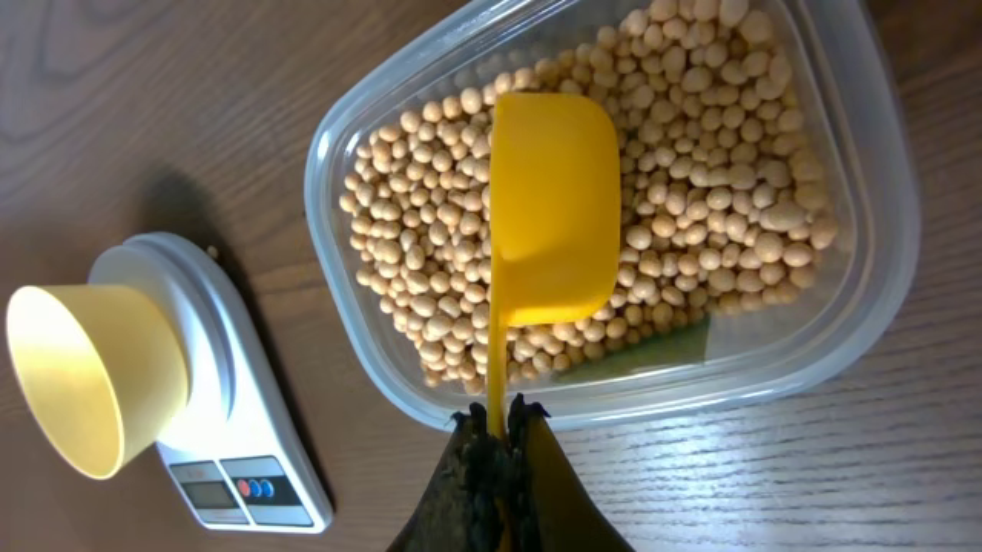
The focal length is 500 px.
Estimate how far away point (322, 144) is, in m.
0.160
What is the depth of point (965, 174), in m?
0.144
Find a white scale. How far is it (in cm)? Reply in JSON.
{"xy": [230, 446], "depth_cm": 32.8}
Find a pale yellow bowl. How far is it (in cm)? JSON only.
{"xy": [100, 321], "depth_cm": 26.3}
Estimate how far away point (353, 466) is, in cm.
30.7
